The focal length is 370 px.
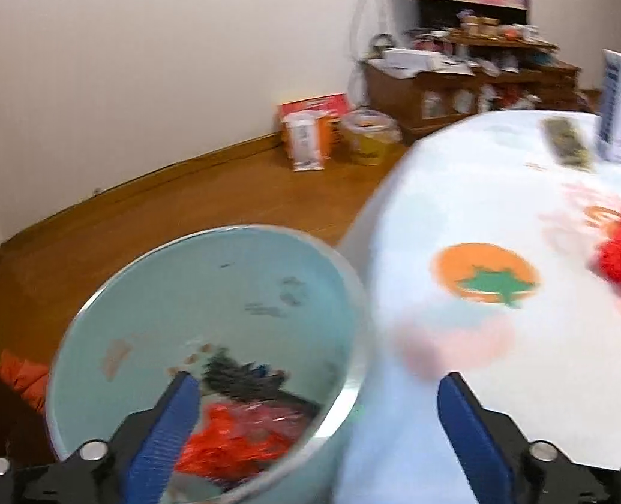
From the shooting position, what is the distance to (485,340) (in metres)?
0.162

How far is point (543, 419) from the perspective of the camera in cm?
12.3

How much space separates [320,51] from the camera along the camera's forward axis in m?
1.782

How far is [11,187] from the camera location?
1545mm

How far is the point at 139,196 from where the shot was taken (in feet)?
5.934

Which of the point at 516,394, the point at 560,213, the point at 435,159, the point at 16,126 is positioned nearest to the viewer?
the point at 516,394

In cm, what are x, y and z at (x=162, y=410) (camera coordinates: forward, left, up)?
(8.4, 3.9, -4.0)

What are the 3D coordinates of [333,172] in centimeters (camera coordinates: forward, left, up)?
(166.9, -10.6, 36.6)

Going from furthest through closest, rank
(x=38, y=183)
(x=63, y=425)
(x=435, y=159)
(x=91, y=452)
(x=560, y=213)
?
1. (x=38, y=183)
2. (x=435, y=159)
3. (x=560, y=213)
4. (x=63, y=425)
5. (x=91, y=452)

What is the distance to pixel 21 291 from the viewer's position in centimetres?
134.0

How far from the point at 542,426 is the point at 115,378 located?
0.296 m

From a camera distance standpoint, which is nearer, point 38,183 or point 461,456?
point 461,456

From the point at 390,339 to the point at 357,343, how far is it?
0.059 feet

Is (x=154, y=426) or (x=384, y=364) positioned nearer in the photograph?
(x=154, y=426)

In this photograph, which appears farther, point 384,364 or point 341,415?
point 384,364

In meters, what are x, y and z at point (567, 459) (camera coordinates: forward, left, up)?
(0.059, -0.059, -0.046)

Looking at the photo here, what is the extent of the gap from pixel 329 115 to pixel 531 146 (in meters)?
1.436

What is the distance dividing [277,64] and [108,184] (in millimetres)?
1112

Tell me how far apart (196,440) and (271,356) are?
121 mm

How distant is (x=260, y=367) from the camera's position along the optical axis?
363mm

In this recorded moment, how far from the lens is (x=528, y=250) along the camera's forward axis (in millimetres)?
211

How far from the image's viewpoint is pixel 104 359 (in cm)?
25.5

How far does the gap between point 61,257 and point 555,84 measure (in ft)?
9.880
